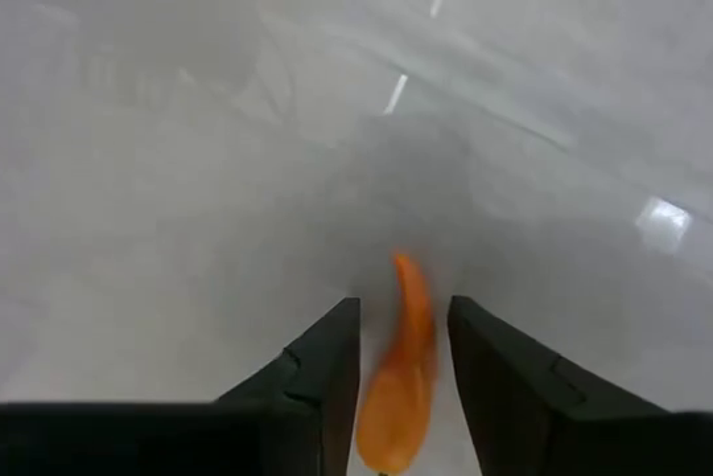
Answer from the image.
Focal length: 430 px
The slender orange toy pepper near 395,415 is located 2.7 cm from the end effector's fingertips.
